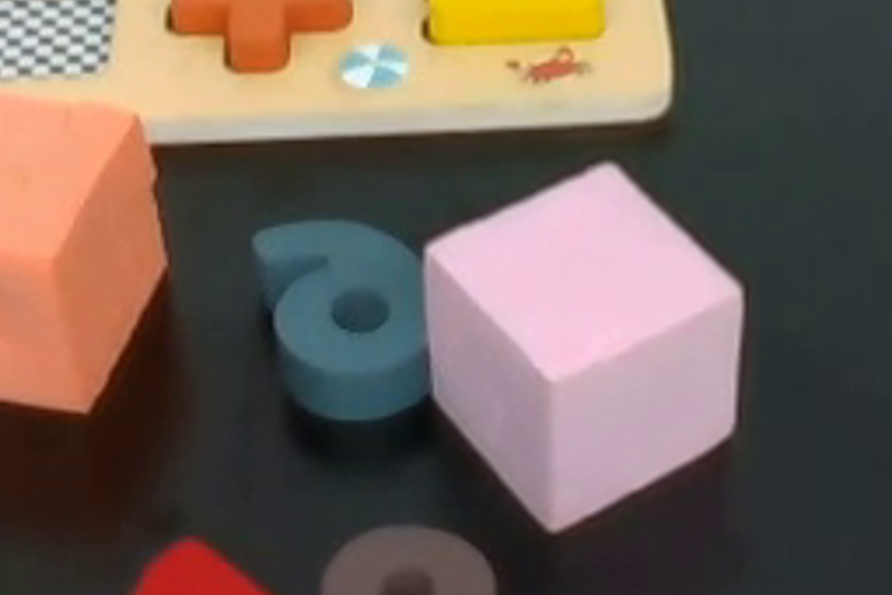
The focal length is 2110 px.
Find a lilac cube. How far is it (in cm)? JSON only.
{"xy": [585, 327], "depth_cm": 33.5}
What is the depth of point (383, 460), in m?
0.361
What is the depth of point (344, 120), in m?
0.423
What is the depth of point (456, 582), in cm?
32.3
